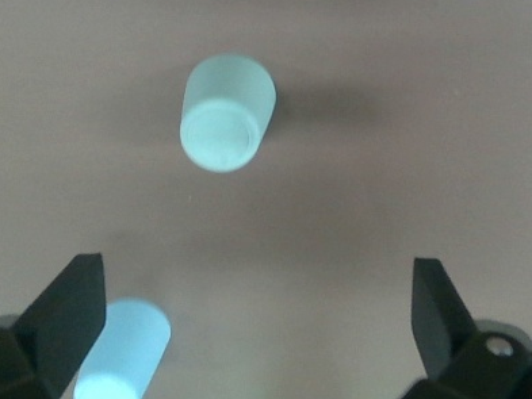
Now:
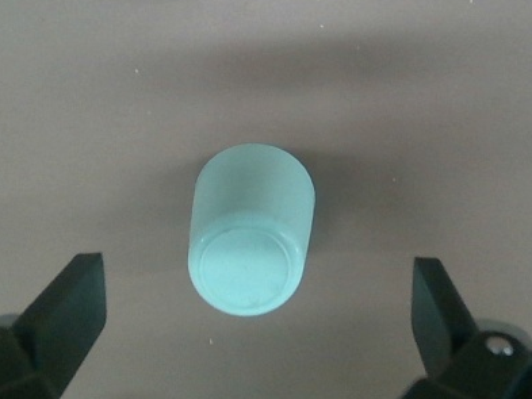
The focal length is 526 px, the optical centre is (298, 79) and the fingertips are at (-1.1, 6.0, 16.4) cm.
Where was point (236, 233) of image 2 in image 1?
[215, 114]
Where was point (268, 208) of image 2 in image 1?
[241, 99]
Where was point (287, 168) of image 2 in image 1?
[258, 73]
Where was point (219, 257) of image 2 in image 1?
[202, 129]
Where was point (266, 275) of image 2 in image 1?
[233, 144]
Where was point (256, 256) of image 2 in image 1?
[228, 131]
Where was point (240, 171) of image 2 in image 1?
[222, 72]
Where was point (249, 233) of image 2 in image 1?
[225, 115]
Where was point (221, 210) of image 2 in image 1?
[206, 97]
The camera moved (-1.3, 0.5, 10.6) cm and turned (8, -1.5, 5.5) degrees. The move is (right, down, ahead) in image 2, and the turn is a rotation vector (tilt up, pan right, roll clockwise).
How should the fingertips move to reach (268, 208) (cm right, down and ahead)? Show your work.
In image 1: (241, 99)
Lens distortion: small
Corrected for the turn = (241, 99) rotated by (-8, 1.5, -5.5) degrees = (260, 178)
Parallax in y = 178 − 208 = -30 px
Pixels from centre = 178 − 79 = 99 px
Depth = (focal length × move down − pixels from centre × move ahead) / parallax = (526 × 0.5 − 99 × 10.6) / (-30) = (263 − 1049.4) / (-30) = -786.4 / (-30) = 26.2 cm
Right of the camera = (x − centre x) × depth / focal length = (268 − 298) × 26.2 / 526 = -1.5 cm
Down from the camera = (y − centre y) × depth / focal length = (208 − 79) × 26.2 / 526 = 6.4 cm
Offset = (right, down, depth) − fingertips = (-1.5, 6.4, 26.2) − (-1.1, 6.0, 16.4) = (-0.4, 0.4, 9.8) cm
Between the fingers? no
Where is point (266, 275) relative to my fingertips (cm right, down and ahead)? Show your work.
In image 1: (233, 144)
Lens distortion: small
Corrected for the turn = (233, 144) rotated by (-8, 1.5, -5.5) degrees = (256, 225)
Parallax in y = 225 − 275 = -50 px
Pixels from centre = 225 − 79 = 146 px
Depth = (focal length × move down − pixels from centre × move ahead) / parallax = (526 × 0.5 − 146 × 10.6) / (-50) = (263 − 1547.6) / (-50) = -1284.6 / (-50) = 25.7 cm
Right of the camera = (x − centre x) × depth / focal length = (266 − 298) × 25.7 / 526 = -1.6 cm
Down from the camera = (y − centre y) × depth / focal length = (275 − 79) × 25.7 / 526 = 9.6 cm
Offset = (right, down, depth) − fingertips = (-1.6, 9.6, 25.7) − (-1.1, 6.0, 16.4) = (-0.5, 3.6, 9.3) cm
Between the fingers? no
